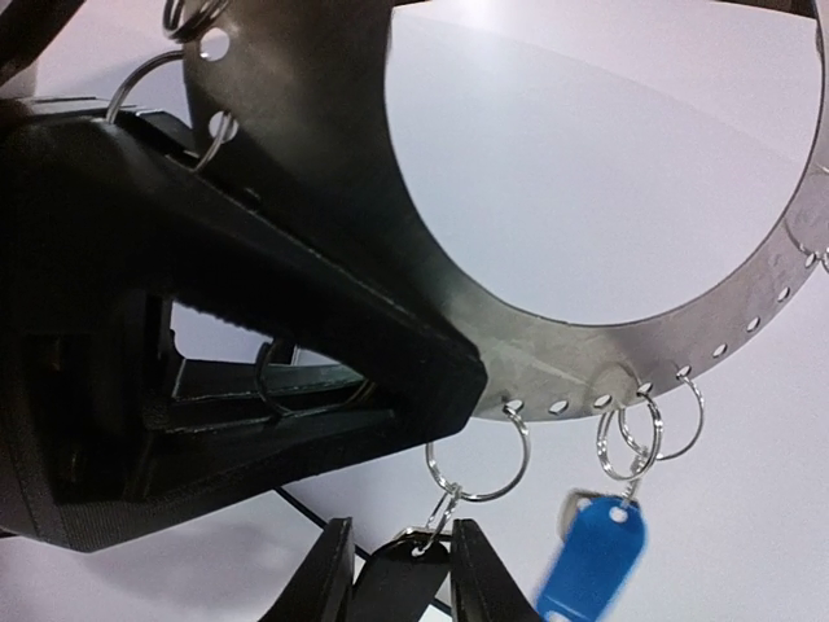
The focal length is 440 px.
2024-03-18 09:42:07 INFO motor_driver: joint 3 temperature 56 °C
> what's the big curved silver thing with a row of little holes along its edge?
a metal ring
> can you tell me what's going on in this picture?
a close-up of a large metal ring with small wire rings through its holes, a blue tag-like item and a black one hanging from it, and black gripper parts in front.
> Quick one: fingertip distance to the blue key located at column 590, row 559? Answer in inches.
1.9 inches.
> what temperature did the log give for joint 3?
56 °C
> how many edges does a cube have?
12
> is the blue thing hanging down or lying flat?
hanging down
